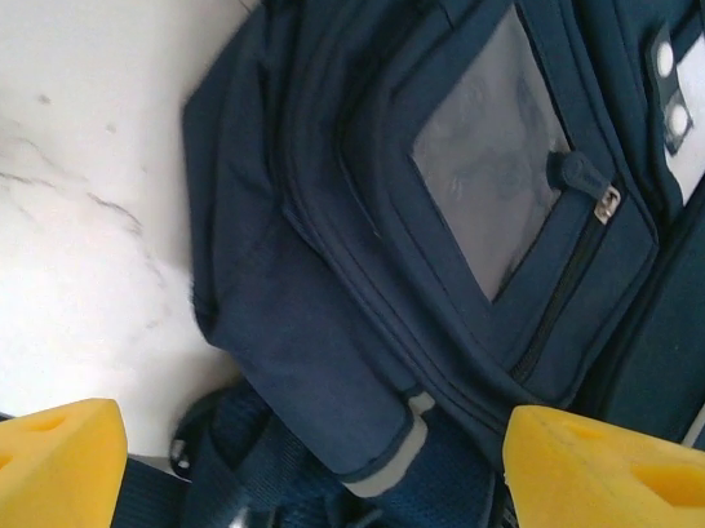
Shift the hand to face the zipper at (568, 168): how much over and up or down? Answer: I'd say 11.1 centimeters right and 1.6 centimeters up.
How far ahead of your fingertips is the zipper at (568, 168), counting only the way the gripper faces? Answer: Something like 15.5 centimeters.
